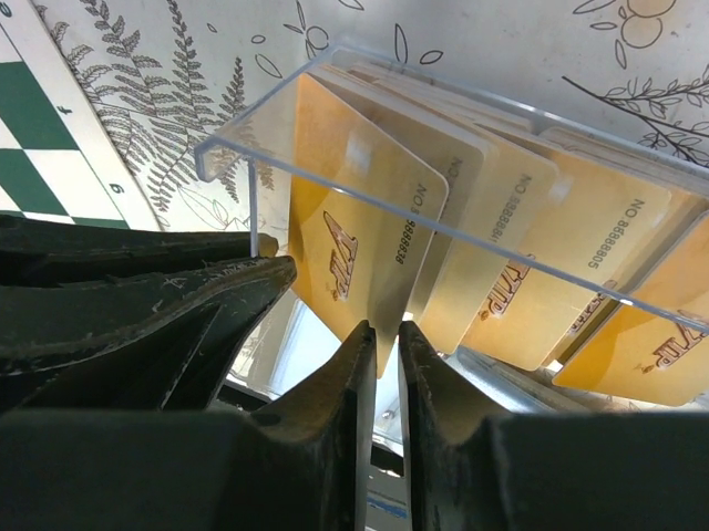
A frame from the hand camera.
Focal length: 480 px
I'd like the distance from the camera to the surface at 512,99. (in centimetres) 13.0 centimetres.
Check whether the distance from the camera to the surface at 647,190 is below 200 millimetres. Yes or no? Yes.
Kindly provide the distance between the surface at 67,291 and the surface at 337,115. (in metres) 0.074 metres.
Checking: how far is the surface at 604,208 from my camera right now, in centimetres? 12.2 centimetres.
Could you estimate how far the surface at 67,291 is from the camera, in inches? 3.8 inches.
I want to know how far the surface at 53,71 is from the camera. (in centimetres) 18.8 centimetres.
